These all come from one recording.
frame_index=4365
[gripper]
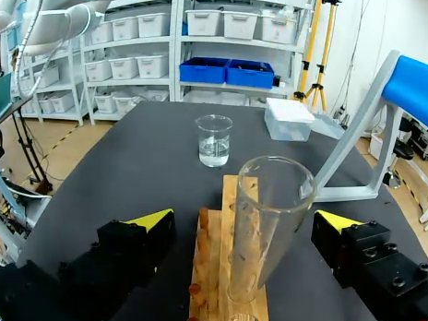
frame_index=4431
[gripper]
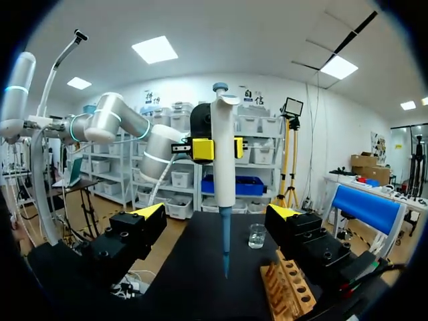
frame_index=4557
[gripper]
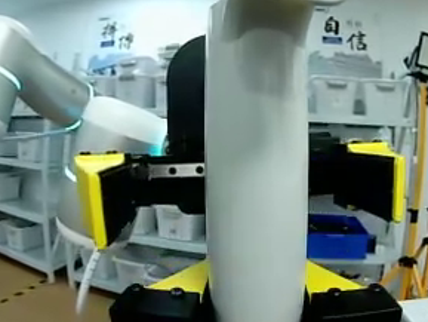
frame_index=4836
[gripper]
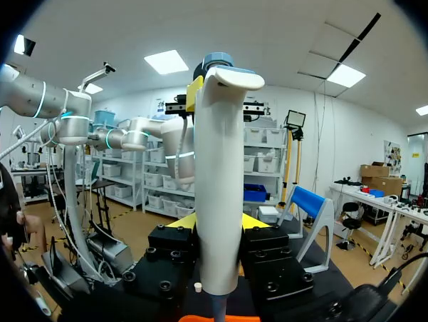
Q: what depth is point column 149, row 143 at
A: About 2.890 metres
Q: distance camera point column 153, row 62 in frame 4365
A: About 1.621 metres
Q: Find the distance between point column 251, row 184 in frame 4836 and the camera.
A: About 2.651 metres
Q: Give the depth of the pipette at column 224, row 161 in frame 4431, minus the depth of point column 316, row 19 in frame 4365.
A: -0.932 metres
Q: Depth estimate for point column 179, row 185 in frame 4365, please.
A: About 0.336 metres
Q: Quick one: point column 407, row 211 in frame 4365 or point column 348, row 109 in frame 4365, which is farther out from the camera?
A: Point column 348, row 109 in frame 4365
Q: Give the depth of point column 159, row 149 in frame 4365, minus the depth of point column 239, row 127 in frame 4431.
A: -1.575 metres
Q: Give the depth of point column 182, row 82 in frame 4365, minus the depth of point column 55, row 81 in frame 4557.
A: 1.180 metres
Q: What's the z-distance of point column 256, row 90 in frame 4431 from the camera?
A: About 2.347 metres
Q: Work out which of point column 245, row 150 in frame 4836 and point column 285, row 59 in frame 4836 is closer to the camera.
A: Point column 285, row 59 in frame 4836
